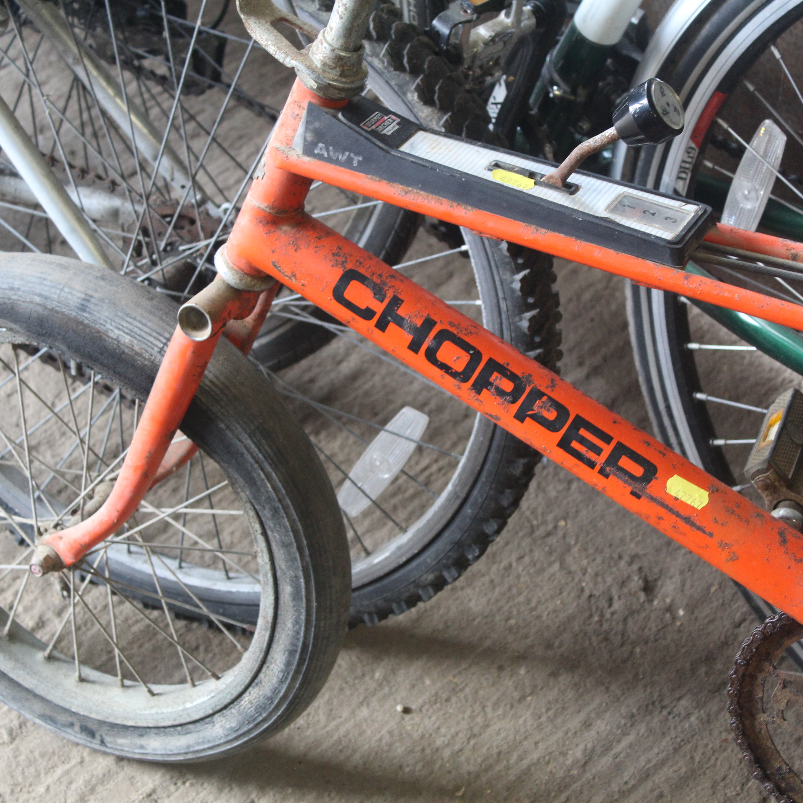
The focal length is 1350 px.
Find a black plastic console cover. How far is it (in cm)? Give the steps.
Pixel: (503, 181)
Endpoints: (301, 126), (698, 238)
Size in the image = sqrt((698 - 301)**2 + (238 - 126)**2) = 412 px
Actual size ~ 29.4 cm
Distance from the camera = focal length * actual size / size in the image = 1350 * 29.4 / 412 = 96.3 cm
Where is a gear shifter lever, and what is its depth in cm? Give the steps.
Pixel: (631, 125)
Endpoints: (544, 181), (676, 95)
Size in the image = sqrt((676 - 544)**2 + (181 - 95)**2) = 158 px
Actual size ~ 10.5 cm
Distance from the camera = focal length * actual size / size in the image = 1350 * 10.5 / 158 = 89.7 cm
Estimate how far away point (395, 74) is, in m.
1.20
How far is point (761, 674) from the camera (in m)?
1.16
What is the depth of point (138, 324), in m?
1.12
